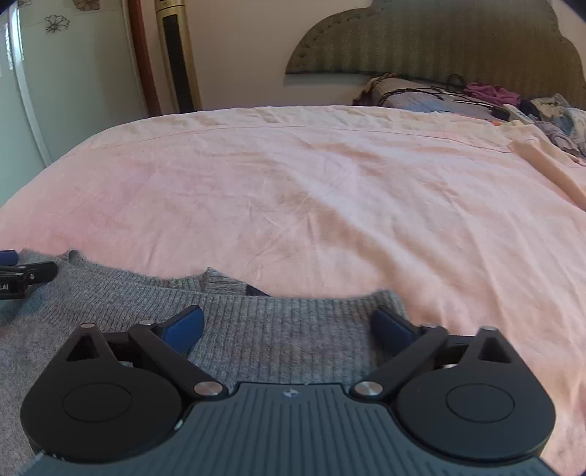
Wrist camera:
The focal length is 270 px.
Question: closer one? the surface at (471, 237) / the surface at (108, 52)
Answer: The surface at (471, 237).

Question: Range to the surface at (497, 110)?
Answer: 63.2 cm.

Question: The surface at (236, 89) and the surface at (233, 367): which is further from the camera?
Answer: The surface at (236, 89).

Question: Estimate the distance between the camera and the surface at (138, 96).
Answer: 110.8 cm.

